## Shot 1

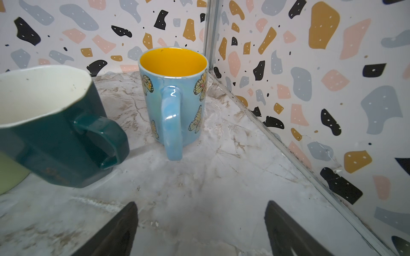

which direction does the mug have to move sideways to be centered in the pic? right
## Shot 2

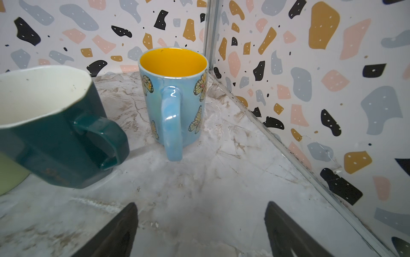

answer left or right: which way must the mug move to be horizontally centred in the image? right
